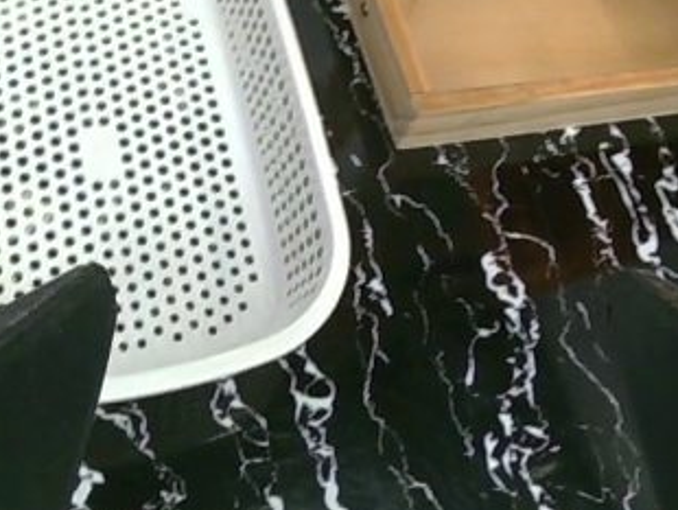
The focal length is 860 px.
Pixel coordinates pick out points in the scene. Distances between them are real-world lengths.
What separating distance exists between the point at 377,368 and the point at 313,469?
0.074 metres

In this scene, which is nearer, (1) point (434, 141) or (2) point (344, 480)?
(2) point (344, 480)

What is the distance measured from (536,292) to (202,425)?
0.813 ft

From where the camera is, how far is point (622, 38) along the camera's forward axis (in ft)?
2.355

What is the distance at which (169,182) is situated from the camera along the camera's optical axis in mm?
564

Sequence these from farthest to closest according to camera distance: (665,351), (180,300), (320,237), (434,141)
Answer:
(434,141) > (180,300) > (320,237) > (665,351)

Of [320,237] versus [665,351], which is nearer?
[665,351]

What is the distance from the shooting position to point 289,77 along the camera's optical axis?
526 millimetres

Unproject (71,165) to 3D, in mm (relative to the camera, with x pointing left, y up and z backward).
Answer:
(173, 59, -555)

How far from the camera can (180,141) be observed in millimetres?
577

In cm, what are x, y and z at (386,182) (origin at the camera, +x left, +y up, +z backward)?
(-3.4, 5.2, -61.0)

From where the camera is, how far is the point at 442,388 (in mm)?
559

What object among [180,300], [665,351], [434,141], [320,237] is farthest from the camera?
[434,141]

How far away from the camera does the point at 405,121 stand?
59.9 cm

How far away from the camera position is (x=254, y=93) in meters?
0.578

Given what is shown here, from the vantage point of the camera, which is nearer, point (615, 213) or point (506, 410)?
point (506, 410)

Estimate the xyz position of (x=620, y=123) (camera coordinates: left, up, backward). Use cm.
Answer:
(-23.2, 10.8, -68.5)

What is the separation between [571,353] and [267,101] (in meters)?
0.269

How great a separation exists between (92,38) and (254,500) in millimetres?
329

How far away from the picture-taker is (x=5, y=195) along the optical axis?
533mm

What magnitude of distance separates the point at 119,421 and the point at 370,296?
175 millimetres

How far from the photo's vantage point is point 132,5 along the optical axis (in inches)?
24.07
